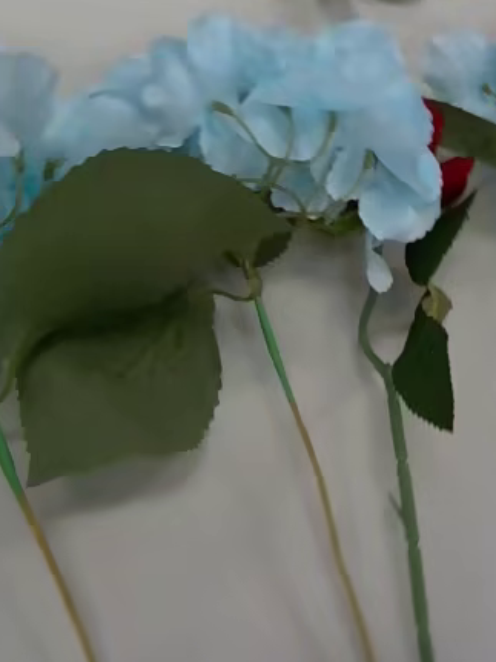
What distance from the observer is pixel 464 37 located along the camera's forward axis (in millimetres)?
303

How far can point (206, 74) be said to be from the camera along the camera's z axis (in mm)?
213

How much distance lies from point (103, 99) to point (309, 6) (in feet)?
0.72

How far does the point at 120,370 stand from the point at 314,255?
11.9 centimetres

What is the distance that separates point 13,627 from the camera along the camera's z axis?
0.22m

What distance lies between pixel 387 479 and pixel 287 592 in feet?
0.23

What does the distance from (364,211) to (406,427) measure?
114 millimetres

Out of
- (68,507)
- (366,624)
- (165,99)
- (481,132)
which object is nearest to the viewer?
(165,99)

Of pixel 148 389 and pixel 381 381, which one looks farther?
pixel 381 381

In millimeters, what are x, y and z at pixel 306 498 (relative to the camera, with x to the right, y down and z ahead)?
(26, 73, 272)

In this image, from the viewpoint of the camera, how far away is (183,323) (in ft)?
0.89

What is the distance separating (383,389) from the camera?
303 millimetres

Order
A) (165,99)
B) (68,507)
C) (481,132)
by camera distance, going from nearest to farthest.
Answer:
(165,99)
(68,507)
(481,132)

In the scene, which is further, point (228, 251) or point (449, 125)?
point (449, 125)

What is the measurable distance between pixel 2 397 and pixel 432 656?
0.21 metres

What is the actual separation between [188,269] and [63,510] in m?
0.10

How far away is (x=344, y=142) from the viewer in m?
0.24

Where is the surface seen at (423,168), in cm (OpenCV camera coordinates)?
(7.2, -6.7, 24.1)

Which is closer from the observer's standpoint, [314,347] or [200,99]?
[200,99]

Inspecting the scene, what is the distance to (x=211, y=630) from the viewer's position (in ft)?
0.80

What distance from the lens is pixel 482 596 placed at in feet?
0.95

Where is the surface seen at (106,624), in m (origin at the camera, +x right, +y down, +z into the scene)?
(-0.052, 0.107, 0.230)

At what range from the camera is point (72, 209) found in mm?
188
